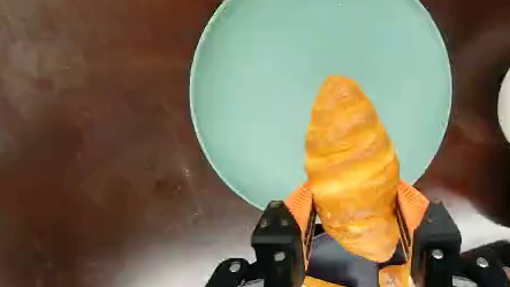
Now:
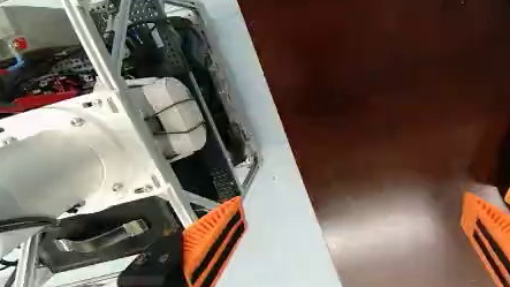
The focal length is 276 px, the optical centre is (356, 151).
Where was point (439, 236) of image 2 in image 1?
out of view
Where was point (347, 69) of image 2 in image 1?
[42, 244]
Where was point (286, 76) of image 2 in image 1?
out of view
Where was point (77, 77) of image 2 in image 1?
out of view
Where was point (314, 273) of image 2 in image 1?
out of view
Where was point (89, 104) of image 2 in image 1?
out of view
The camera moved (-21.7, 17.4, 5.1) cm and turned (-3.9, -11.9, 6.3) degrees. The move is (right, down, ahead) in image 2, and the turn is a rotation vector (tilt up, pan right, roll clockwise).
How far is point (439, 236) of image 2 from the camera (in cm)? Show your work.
Same point in image 1: out of view, so can't triangulate
Depth: about 34.8 cm
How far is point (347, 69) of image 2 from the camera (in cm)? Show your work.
Same point in image 1: (42, 244)
Lens distortion: too large to triangulate
Depth: about 25.9 cm
